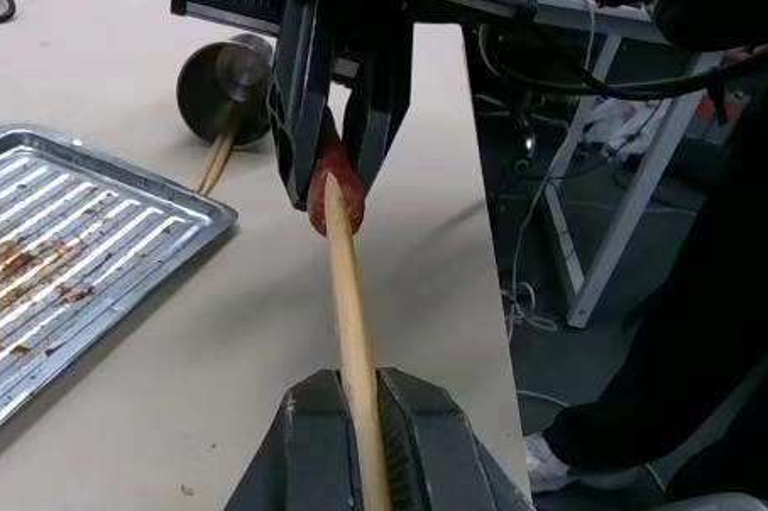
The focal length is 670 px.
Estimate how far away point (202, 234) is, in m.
0.298
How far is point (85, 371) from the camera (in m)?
0.226
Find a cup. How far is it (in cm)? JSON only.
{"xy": [222, 90], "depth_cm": 38.2}
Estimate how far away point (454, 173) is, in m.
0.402
